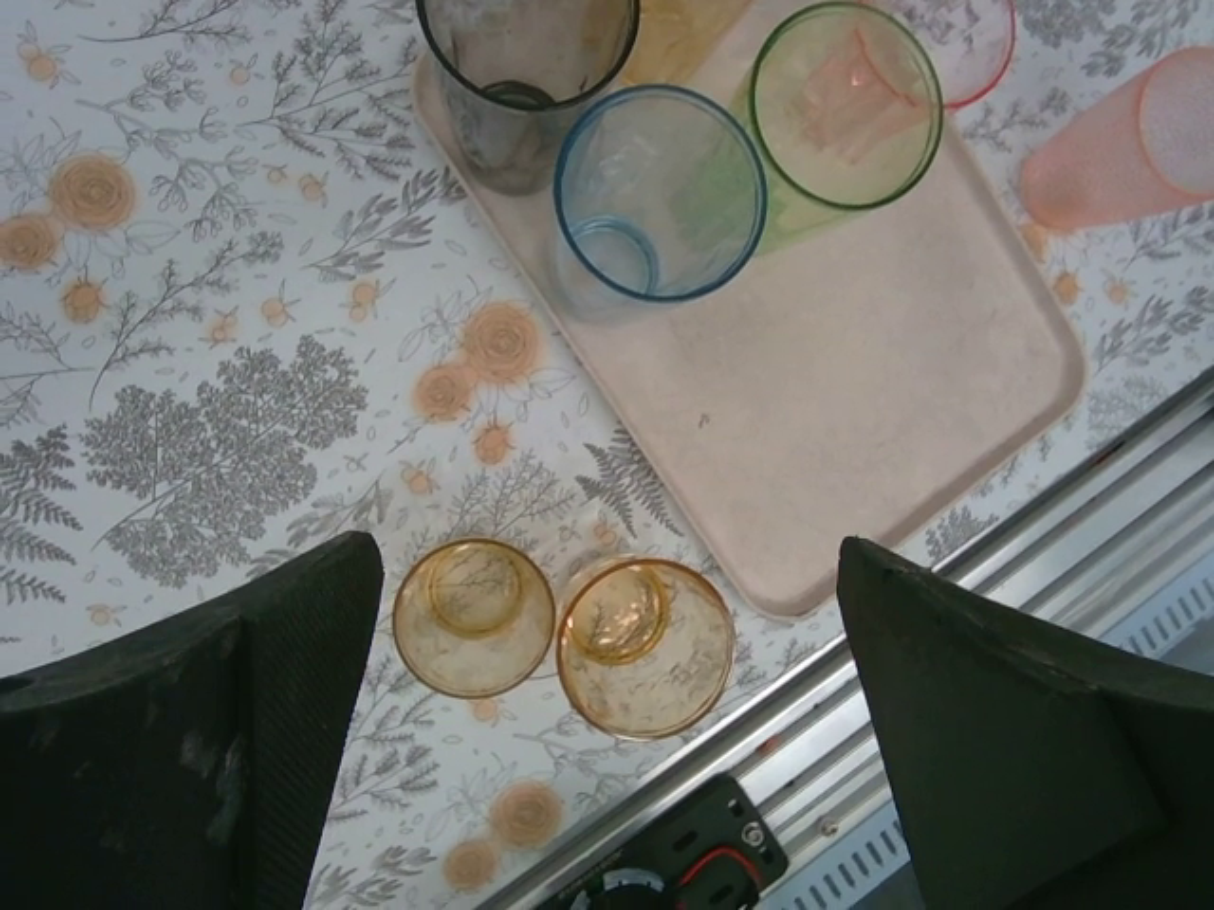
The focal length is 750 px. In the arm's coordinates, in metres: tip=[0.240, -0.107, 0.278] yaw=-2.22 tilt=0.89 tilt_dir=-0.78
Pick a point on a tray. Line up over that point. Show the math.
Tray: at (911, 380)
Where the gripper would land: (535, 496)
Gap right in the image ≈ 0.228 m
Gap up in the image ≈ 0.070 m
Image right, in the arm's axes = (cos(yaw), sin(yaw)) = (cos(-2.22), sin(-2.22)) = (-0.605, -0.797)
Image up, in the arm's axes = (-sin(yaw), cos(yaw)) = (0.797, -0.605)
Move = gap right * image right + gap up * image up = 0.228 * (-0.605, -0.797) + 0.070 * (0.797, -0.605) = (-0.082, -0.224) m
Goal = tip + move = (0.240, -0.107) + (-0.082, -0.224) = (0.158, -0.331) m
Length of the move = sqrt((-0.082)^2 + (-0.224)^2) = 0.239 m
Lined up already (within 0.02 m)? 0.239 >= 0.02, so no
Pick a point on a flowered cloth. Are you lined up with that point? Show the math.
Flowered cloth: at (228, 380)
Where the gripper would land: (535, 496)
Gap right in the image ≈ -0.162 m
Gap up in the image ≈ 0.061 m
Image right, in the arm's axes = (cos(yaw), sin(yaw)) = (cos(-2.22), sin(-2.22)) = (-0.605, -0.797)
Image up, in the arm's axes = (-sin(yaw), cos(yaw)) = (0.797, -0.605)
Move = gap right * image right + gap up * image up = -0.162 * (-0.605, -0.797) + 0.061 * (0.797, -0.605) = (0.147, 0.092) m
Goal = tip + move = (0.240, -0.107) + (0.147, 0.092) = (0.387, -0.015) m
Length of the move = sqrt(0.147^2 + 0.092^2) = 0.173 m
Lined up (within 0.02 m)? 0.173 >= 0.02, so no
